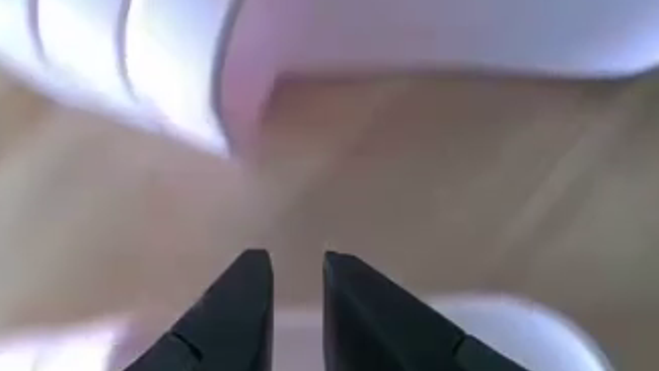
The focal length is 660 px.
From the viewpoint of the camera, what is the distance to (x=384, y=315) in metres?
0.082

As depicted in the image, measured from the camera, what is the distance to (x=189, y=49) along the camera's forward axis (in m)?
0.147

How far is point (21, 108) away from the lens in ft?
0.788

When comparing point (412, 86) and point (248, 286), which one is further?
point (412, 86)

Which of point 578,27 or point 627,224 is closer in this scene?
point 578,27

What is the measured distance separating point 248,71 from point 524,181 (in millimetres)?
102

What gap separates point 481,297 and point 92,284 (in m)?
0.132

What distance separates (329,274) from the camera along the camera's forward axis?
0.326 ft

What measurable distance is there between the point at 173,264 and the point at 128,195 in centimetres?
3.1

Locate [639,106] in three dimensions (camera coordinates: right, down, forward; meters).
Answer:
(0.103, -0.027, 0.234)

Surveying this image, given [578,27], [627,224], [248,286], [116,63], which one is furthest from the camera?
[627,224]

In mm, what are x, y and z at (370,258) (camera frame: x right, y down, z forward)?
(13, 24, 224)

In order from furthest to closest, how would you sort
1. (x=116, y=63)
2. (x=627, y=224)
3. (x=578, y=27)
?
1. (x=627, y=224)
2. (x=578, y=27)
3. (x=116, y=63)

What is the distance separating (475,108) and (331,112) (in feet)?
0.163

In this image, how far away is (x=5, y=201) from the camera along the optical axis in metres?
0.232

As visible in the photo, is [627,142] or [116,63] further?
[627,142]

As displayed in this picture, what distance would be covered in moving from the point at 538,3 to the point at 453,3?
0.023m

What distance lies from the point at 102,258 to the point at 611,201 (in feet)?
0.567

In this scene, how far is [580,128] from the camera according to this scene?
0.232 m

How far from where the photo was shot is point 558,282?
221 mm

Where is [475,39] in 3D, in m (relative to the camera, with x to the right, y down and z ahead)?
(0.045, -0.046, 0.213)

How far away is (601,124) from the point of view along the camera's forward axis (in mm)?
232

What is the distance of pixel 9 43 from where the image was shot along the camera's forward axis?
155 millimetres
